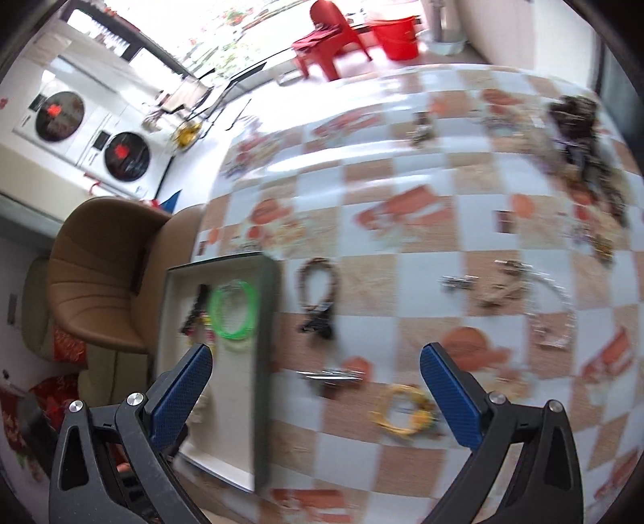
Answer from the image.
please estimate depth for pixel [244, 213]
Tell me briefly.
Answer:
Pixel [244, 213] has a depth from the camera of 35.8 centimeters.
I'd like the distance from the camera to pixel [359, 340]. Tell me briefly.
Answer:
The camera sees pixel [359, 340] at a depth of 23.4 centimeters.
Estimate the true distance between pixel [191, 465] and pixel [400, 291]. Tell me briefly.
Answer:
Pixel [191, 465] and pixel [400, 291] sit about 40.9 centimeters from each other.
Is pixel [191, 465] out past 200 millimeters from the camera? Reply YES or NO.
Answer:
YES
